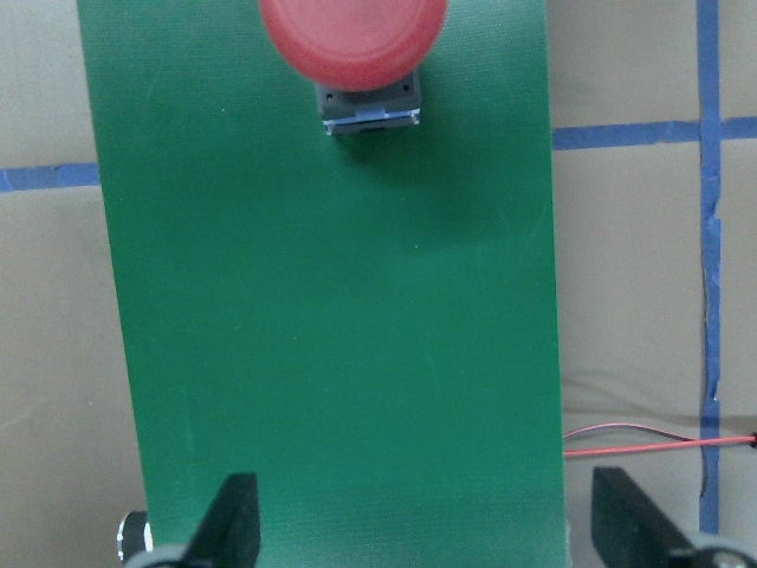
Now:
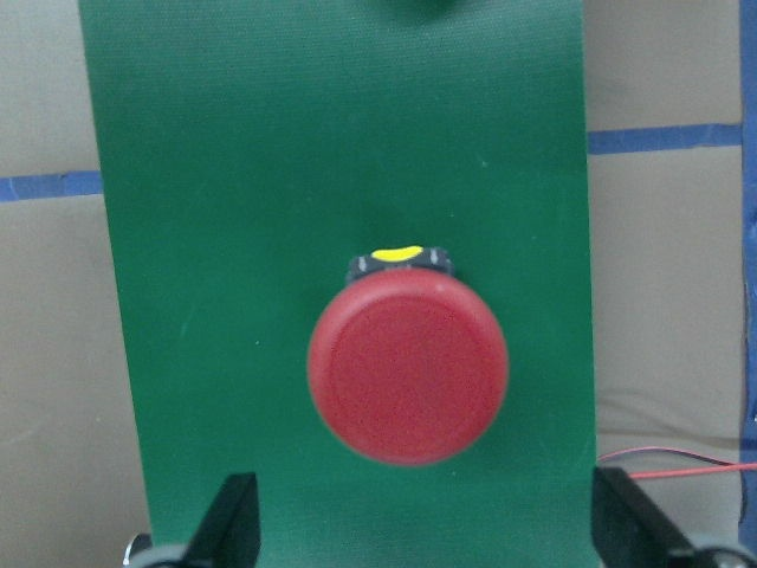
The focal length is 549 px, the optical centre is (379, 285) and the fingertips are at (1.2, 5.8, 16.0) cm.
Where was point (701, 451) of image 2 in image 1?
[664, 428]
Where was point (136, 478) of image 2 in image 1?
[131, 462]
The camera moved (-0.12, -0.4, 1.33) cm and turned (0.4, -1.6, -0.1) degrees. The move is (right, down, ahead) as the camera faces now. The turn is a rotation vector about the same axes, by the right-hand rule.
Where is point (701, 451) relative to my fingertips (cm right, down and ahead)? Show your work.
In image 1: (664, 428)
Lens distortion: small, but the point shifts too little to triangulate reliably
Estimated depth ≈ 25.4 cm
Right of the camera = (x - centre x) × depth / focal length = (701 - 379) × 25.4 / 549 = 14.9 cm
Down from the camera = (y - centre y) × depth / focal length = (451 - 285) × 25.4 / 549 = 7.7 cm
From the fingertips = (right, down, depth) - fingertips = (14.9, 7.7, 25.4) - (1.2, 5.8, 16.0) = (13.7, 1.9, 9.4) cm
Would closing now pinch that exact spot? no
